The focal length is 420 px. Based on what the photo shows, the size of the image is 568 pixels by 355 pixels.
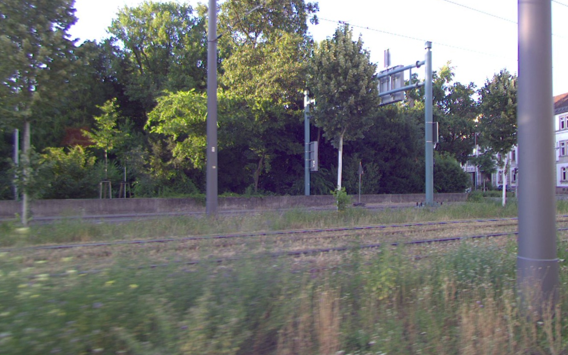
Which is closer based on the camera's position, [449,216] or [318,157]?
[449,216]

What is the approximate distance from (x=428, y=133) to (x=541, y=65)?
1523 centimetres

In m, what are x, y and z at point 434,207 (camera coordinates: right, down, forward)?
(5.54, 1.04, 15.15)

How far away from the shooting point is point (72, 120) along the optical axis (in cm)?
3524

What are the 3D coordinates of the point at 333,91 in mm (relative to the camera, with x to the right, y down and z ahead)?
(1801, -2946, 14947)

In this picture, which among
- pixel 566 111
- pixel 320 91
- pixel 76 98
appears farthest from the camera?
pixel 566 111

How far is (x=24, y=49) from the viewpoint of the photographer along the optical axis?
10.9 m

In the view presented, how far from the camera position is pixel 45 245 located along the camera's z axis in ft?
28.3

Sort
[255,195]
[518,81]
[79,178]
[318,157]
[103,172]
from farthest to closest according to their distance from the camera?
[318,157] > [103,172] > [255,195] > [79,178] > [518,81]

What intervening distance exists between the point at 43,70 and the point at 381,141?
25406 millimetres

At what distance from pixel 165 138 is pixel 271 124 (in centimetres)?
715

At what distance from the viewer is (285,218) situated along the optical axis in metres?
13.2

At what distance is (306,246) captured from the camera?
823cm

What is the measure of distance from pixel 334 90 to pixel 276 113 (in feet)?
42.4

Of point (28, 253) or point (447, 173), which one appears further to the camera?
point (447, 173)

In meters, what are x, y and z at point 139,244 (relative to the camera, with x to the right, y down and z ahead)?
(-2.94, 1.31, 8.83)

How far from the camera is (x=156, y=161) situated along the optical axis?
2545 centimetres

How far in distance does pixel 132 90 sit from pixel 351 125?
96.2ft

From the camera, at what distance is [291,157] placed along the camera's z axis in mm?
31172

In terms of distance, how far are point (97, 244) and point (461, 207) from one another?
1295 cm

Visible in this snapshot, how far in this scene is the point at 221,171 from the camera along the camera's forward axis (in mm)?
28684

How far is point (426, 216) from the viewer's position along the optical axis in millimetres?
14727
